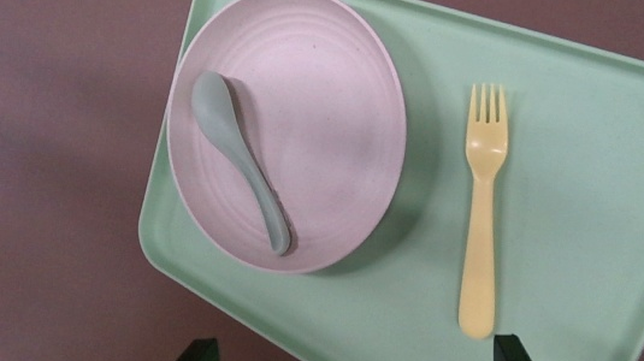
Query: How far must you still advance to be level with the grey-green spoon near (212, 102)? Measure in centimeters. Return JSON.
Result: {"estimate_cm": 20.2}
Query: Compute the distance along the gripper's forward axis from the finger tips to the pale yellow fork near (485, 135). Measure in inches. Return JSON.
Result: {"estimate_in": 5.2}
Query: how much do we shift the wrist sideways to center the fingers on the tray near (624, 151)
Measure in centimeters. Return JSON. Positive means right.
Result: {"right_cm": 14.5}
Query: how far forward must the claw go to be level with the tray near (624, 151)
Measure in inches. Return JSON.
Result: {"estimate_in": 4.1}
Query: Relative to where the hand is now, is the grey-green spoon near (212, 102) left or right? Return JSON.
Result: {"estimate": "left"}
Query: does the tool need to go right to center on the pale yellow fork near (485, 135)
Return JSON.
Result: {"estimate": true}
